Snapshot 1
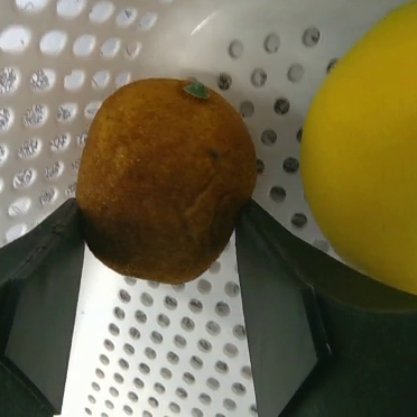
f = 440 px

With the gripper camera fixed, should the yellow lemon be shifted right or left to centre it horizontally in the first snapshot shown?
Left
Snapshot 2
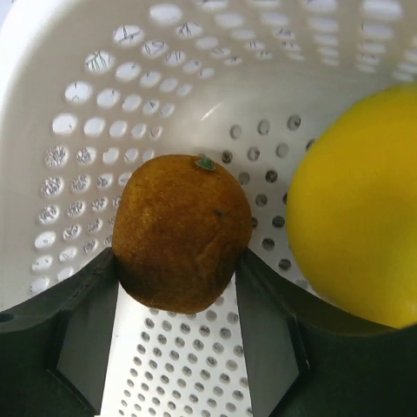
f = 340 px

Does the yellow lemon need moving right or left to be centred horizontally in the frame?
Left
